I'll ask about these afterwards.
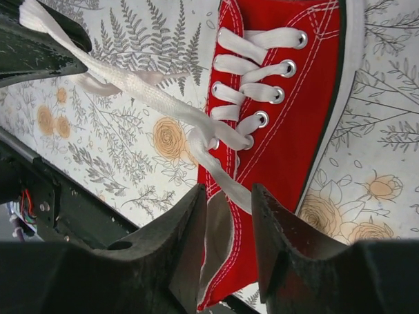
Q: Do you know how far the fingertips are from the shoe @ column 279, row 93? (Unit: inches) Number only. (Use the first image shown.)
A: 2.4
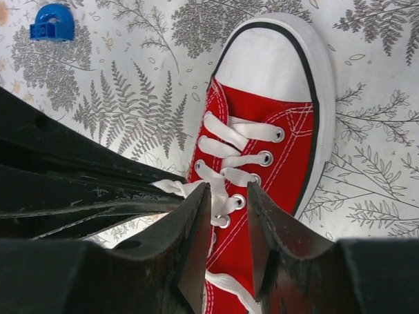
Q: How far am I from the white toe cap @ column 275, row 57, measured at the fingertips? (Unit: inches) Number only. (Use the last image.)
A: 3.2
